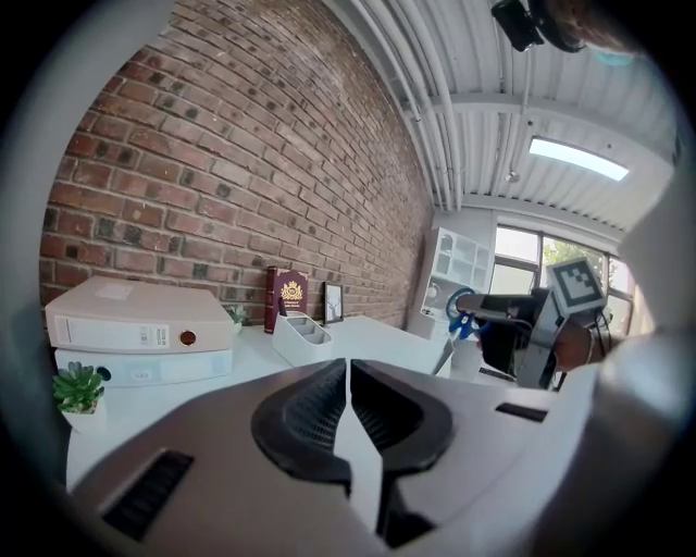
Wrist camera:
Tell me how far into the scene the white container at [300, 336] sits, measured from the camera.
37.9 cm.
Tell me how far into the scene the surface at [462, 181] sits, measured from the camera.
226.0 cm.
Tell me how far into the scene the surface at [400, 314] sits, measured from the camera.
216.0 cm.
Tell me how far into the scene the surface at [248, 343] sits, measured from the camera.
41.2 cm.
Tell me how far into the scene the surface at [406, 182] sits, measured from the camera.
144.5 cm.
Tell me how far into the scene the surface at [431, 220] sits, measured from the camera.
277.4 cm.
